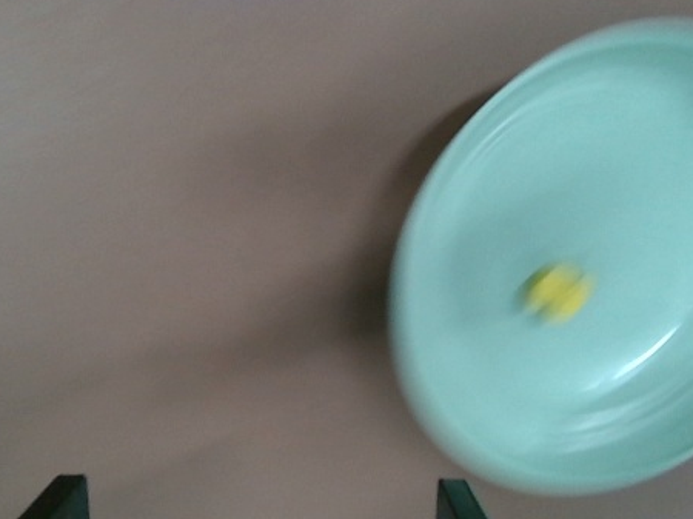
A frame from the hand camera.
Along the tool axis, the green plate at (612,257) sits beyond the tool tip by 4.2 in.
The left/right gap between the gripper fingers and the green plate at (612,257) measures 5.8 in to the right.
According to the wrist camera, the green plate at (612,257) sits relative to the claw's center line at 2.2 in up.
